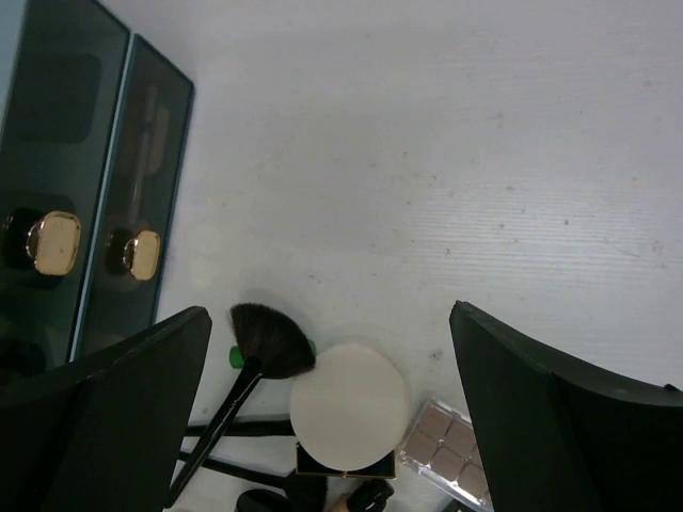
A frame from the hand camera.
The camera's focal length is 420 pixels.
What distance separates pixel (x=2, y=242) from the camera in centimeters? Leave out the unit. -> 23.7
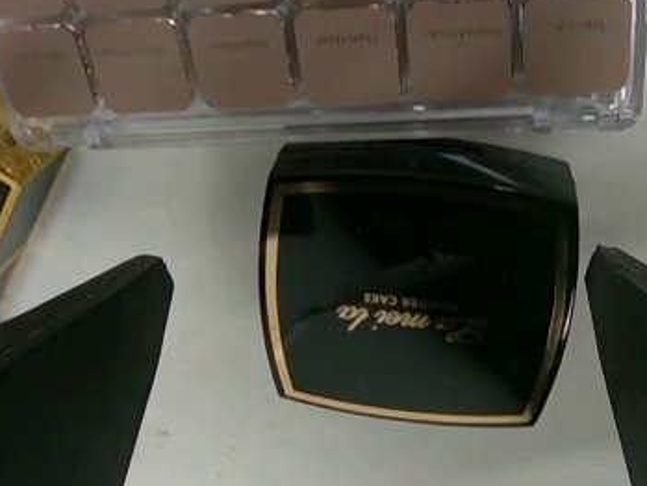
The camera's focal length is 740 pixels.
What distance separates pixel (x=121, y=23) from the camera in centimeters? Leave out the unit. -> 14.0
